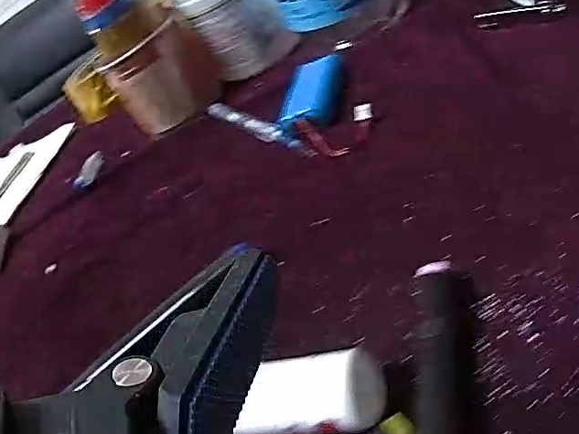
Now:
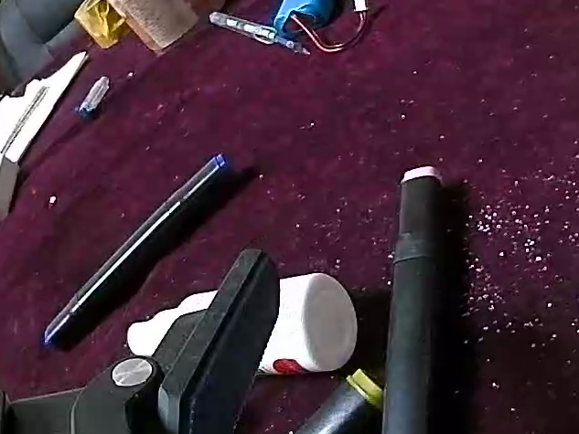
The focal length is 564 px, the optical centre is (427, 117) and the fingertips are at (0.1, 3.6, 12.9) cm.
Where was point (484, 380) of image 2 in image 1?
[496, 432]
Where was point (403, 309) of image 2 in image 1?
[425, 375]
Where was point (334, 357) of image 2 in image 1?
[369, 417]
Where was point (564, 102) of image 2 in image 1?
[553, 209]
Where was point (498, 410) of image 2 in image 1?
out of view
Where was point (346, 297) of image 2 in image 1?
[376, 365]
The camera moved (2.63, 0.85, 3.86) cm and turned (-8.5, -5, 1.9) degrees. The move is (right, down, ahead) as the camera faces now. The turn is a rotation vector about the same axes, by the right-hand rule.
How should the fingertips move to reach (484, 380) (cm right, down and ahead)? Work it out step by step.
In image 1: (496, 432)
Lens distortion: too large to triangulate
Estimated depth: about 14.2 cm
Right of the camera: about 1.6 cm
Down from the camera: about 7.2 cm
From the fingertips = (right, down, depth) - fingertips = (1.6, 7.2, 14.2) - (0.1, 3.6, 12.9) = (1.5, 3.6, 1.3) cm
Between the fingers? no
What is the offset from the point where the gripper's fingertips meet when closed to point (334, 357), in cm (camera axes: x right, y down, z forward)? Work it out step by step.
In image 1: (369, 417)
Lens distortion: large, but it has little effect on this depth
Without the rotation = (369, 417) rotated by (8.5, 5, -1.9) degrees = (429, 317)
Parallax in x = 429 - 334 = 95 px
Pixels from centre = 429 - 427 = 2 px
Depth = (focal length * move right - pixels from centre * move ahead) / parallax = (564 * 2.63 - 2 * 3.86) / 95 = (1483.32 - 7.72) / 95 = 1475.6 / 95 = 15.5 cm
Right of the camera: about -2.8 cm
Down from the camera: about 7.2 cm
From the fingertips = (right, down, depth) - fingertips = (-2.8, 7.2, 15.5) - (0.1, 3.6, 12.9) = (-2.9, 3.6, 2.6) cm
Between the fingers? no
